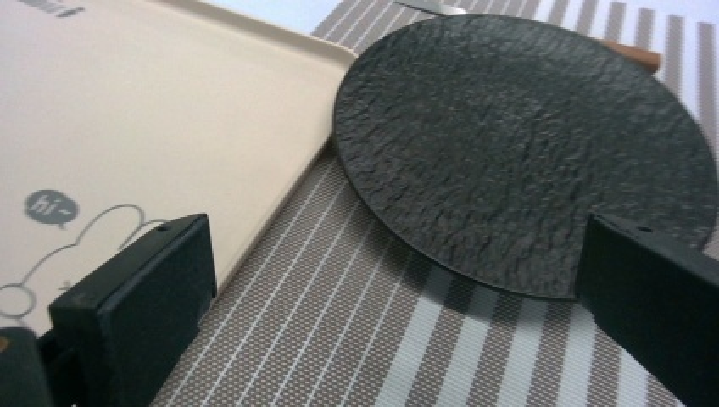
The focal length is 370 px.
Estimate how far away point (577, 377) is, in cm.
16.0
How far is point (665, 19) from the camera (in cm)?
30.8
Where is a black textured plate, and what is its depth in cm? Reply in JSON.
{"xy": [507, 131], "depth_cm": 22.4}
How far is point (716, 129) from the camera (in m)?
0.242
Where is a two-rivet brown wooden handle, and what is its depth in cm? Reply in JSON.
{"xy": [648, 58], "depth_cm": 25.9}
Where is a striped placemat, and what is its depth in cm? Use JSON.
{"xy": [343, 326], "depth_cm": 17.1}
